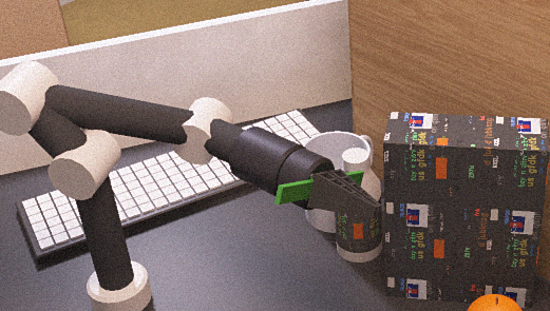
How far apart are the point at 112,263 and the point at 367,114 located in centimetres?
38.4

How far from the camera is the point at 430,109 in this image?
99.4 centimetres

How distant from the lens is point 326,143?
107.8 cm

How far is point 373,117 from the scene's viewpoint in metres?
1.094

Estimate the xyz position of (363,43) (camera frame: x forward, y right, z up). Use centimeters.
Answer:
(104.4, 11.1, 14.0)

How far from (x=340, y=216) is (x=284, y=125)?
0.290 m

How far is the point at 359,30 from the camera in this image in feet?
3.408

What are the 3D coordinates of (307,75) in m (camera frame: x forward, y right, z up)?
(1.357, 0.053, 0.130)

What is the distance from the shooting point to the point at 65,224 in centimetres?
109.6

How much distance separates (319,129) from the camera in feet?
4.035

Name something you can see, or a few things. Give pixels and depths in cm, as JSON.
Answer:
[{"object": "bottle", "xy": [358, 230], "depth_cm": 98.0}, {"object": "box", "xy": [463, 206], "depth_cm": 86.0}]

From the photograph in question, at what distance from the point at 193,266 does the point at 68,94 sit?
0.285 meters

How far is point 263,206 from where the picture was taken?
3.661ft

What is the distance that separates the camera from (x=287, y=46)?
131.9 cm
